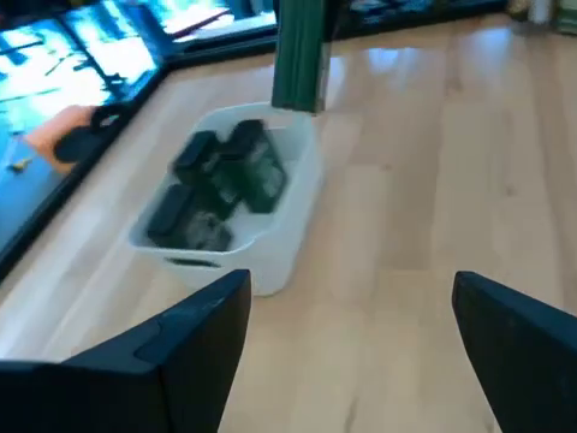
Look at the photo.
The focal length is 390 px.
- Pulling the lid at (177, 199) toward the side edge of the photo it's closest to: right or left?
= left
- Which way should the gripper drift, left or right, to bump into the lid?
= left
